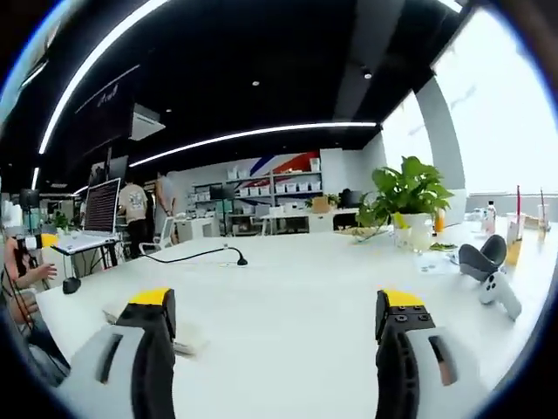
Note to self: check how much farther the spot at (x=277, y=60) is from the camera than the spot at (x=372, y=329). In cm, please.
166

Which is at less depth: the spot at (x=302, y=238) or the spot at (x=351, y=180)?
spot at (x=302, y=238)

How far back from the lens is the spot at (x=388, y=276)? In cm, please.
38

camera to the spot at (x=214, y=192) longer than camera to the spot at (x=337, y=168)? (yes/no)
no

